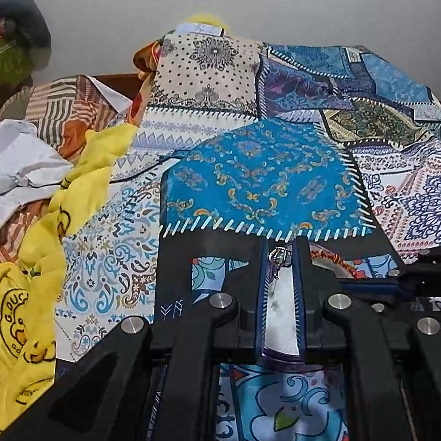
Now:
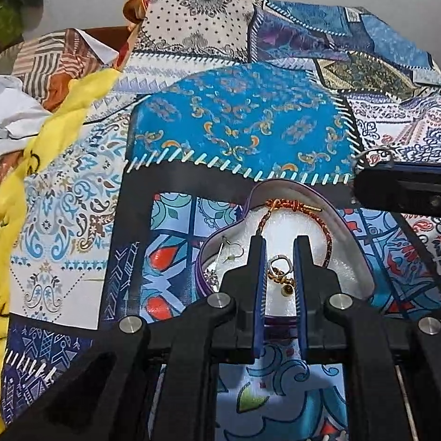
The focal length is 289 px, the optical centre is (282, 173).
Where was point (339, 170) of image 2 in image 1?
[348, 224]
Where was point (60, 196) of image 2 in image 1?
[102, 258]
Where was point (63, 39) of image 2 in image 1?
[75, 85]
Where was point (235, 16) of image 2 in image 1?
[243, 68]
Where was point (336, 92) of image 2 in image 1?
[343, 146]
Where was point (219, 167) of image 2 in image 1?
[245, 231]
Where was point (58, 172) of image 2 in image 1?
[98, 236]
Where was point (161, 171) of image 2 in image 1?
[195, 237]
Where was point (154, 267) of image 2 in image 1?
hidden
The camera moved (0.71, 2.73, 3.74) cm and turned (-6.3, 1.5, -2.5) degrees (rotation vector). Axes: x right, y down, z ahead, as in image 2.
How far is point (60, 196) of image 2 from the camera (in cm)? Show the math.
In image 1: (102, 258)
Lens distortion: too large to triangulate
Estimated depth ~ 18.1 cm
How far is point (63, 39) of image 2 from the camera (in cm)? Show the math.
In image 1: (75, 85)
Lens distortion: too large to triangulate
Estimated depth ~ 63.0 cm
